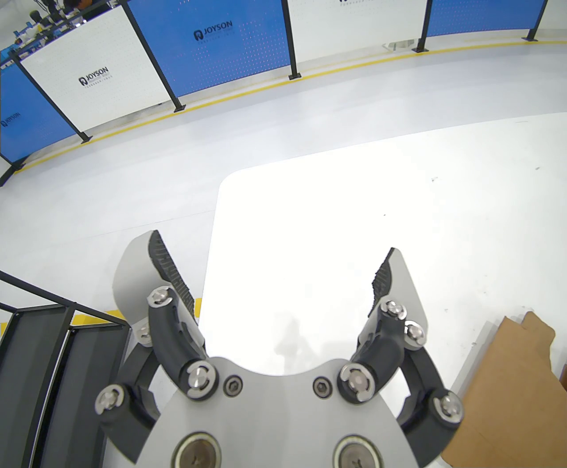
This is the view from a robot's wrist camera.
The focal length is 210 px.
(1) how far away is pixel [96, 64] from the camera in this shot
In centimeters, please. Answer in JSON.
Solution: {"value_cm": 183.5}
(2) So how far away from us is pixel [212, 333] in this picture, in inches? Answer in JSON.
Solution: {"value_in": 10.8}
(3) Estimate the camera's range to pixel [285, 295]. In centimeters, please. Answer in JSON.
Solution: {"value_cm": 28.2}
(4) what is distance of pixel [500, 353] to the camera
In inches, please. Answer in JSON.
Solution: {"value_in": 7.8}
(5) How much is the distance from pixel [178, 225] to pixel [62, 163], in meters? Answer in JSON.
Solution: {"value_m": 2.146}
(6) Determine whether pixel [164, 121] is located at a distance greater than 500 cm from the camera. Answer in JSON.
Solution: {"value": false}
